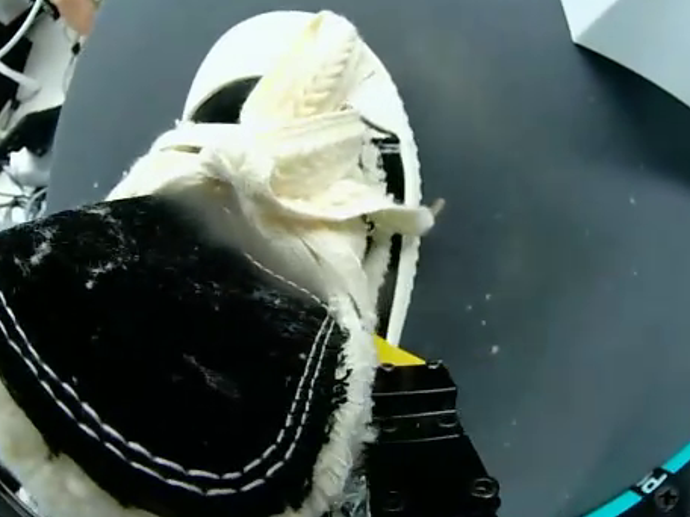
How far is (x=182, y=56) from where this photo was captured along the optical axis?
0.14m

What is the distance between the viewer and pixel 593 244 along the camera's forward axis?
14.3 centimetres

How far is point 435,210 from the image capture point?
5.65 inches

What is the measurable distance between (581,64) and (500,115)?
0.09 meters

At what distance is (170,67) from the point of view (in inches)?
5.61

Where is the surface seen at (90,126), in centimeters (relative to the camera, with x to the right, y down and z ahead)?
(-16.8, -7.9, 14.6)

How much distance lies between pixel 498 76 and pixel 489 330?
13.5cm

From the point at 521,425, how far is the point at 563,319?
0.07 metres

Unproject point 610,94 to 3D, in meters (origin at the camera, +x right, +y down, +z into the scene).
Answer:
(0.176, -0.101, 0.135)

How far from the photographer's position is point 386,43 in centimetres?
13.9

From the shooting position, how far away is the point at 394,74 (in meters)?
0.14

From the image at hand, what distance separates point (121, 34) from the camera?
142 millimetres

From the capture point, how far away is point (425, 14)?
0.448ft

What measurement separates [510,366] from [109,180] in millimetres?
247

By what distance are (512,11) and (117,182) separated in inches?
10.30

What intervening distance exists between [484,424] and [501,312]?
0.07 metres

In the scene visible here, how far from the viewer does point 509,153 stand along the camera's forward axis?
141mm

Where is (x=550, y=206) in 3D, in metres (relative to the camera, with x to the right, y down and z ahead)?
(0.108, -0.025, 0.142)
